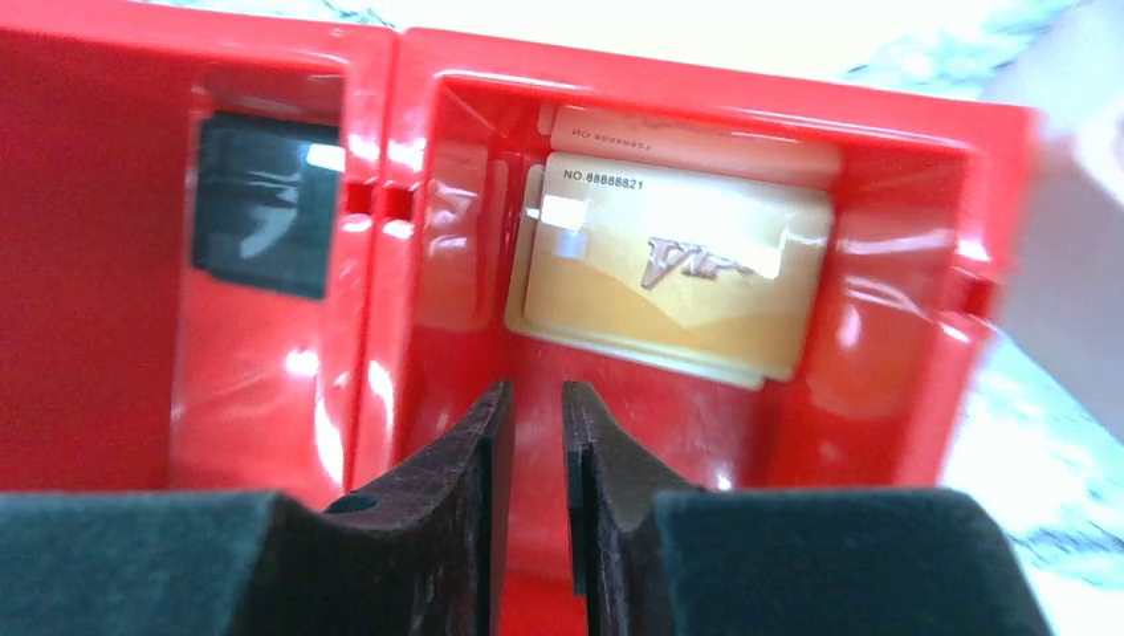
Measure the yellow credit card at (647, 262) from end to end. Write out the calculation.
Physical size ≈ 9.3 cm
Edges: (518, 238), (814, 294)
Apparent size = sqrt((814 - 518)^2 + (294 - 238)^2) = 301 px
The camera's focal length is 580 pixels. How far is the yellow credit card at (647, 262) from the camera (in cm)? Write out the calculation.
Depth = focal length * physical size / apparent size = 580 * 9.3 / 301 = 17.9 cm
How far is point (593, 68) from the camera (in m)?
0.108
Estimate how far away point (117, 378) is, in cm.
18.9
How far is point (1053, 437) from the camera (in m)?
0.178
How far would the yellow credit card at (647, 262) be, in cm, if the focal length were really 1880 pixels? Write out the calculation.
Depth = focal length * physical size / apparent size = 1880 * 9.3 / 301 = 58.1 cm
